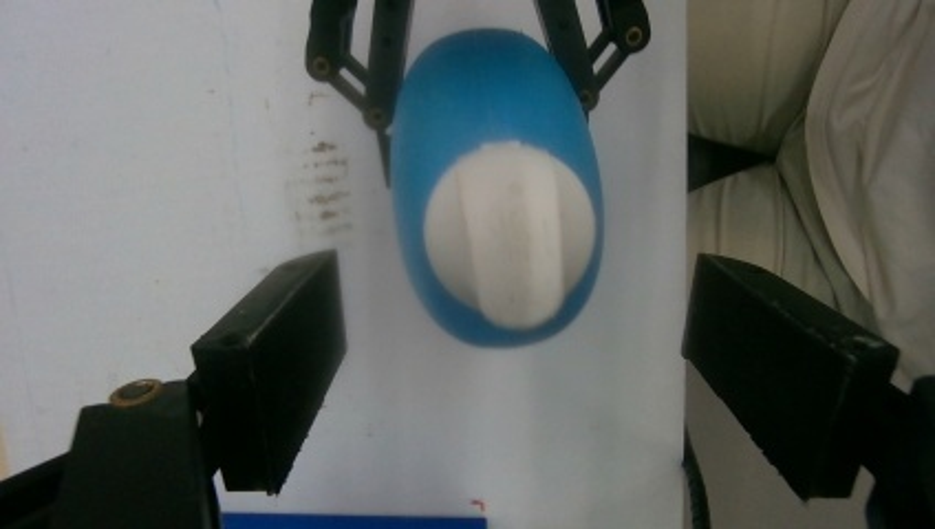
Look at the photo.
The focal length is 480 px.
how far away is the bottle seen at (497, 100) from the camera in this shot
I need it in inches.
4 inches.
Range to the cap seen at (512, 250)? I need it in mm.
88 millimeters.
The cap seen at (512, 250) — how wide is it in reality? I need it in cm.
3 centimeters.
